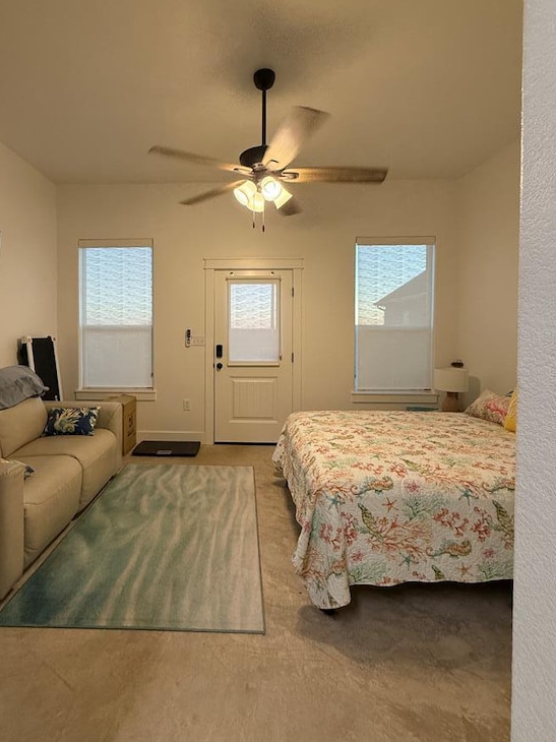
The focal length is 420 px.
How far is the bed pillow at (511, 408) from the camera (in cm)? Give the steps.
Opposite edges: (515, 389), (514, 433)
Actual span ≈ 31.3 cm
Span in pixels = √((515 − 514)² + (433 − 389)²) = 44 px
Depth = focal length × actual span ÷ span in pixels = 420 × 31.3 ÷ 44 = 298.8 cm
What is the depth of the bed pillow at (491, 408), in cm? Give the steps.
Opposite edges: (465, 410), (504, 420)
Actual span ≈ 33.2 cm
Span in pixels = √((504 − 465)² + (420 − 410)²) = 40 px
Depth = focal length × actual span ÷ span in pixels = 420 × 33.2 ÷ 40 = 348.6 cm
